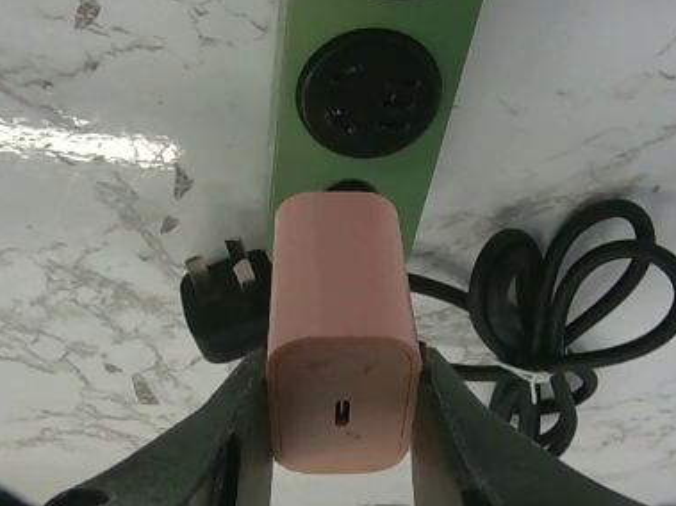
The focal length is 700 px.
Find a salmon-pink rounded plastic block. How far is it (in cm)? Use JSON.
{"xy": [345, 362], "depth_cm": 12.4}
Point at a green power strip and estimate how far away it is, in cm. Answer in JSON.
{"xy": [325, 6], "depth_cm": 16.0}
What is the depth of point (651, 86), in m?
0.221
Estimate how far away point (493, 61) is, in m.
0.210
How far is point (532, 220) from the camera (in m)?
0.261
